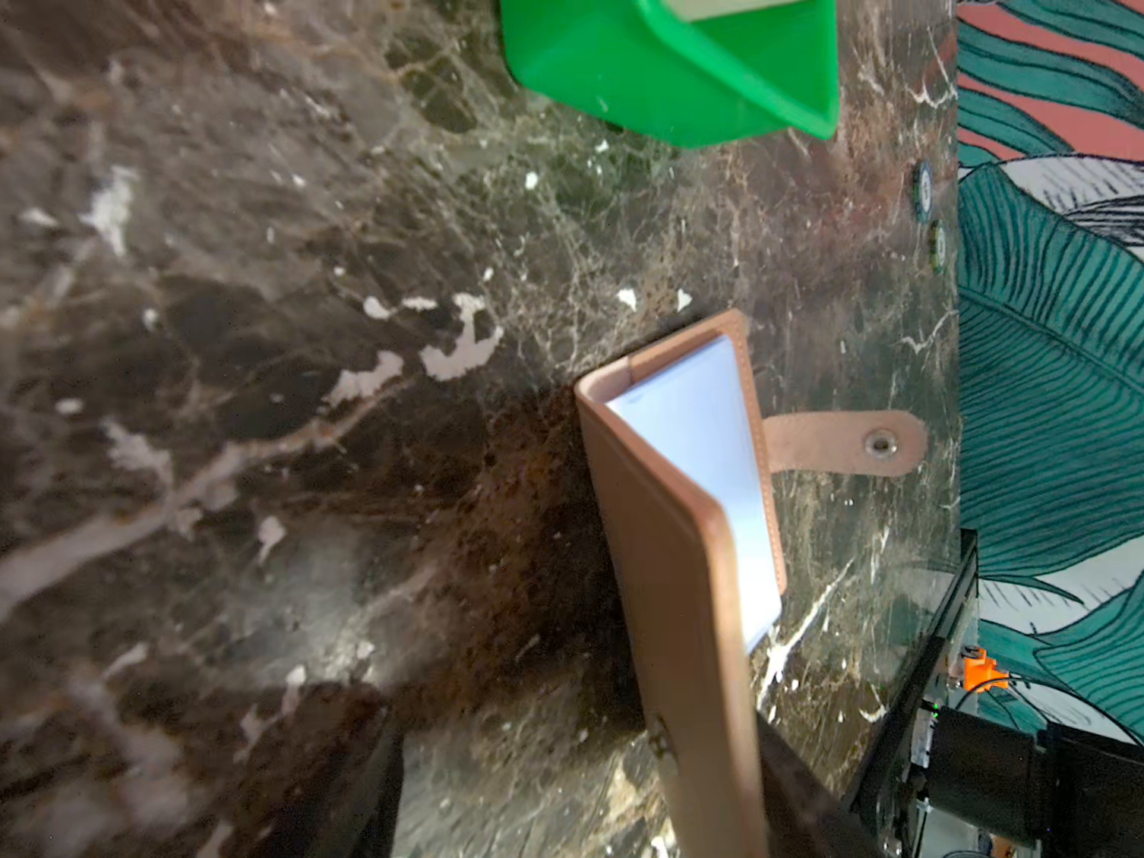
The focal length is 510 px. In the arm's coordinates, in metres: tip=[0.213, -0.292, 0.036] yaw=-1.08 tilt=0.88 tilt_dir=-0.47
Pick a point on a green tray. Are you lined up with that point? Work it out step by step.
Green tray: pixel (732, 77)
Where the gripper would land, going straight down: (477, 690)
Error right in the picture ~ 0.033 m
Error up in the picture ~ 0.119 m
Picture right, in the arm's axes = (cos(yaw), sin(yaw)) = (cos(-1.08), sin(-1.08)) = (0.471, -0.882)
Picture up, in the arm's axes = (-sin(yaw), cos(yaw)) = (0.882, 0.471)
Move = error right * picture right + error up * picture up = 0.033 * (0.471, -0.882) + 0.119 * (0.882, 0.471) = (0.121, 0.027) m
Target = tip + move = (0.213, -0.292) + (0.121, 0.027) = (0.334, -0.265) m
Length of the move = sqrt(0.121**2 + 0.027**2) = 0.124 m
Lined up (within 0.02 m)? 0.124 >= 0.02, so no
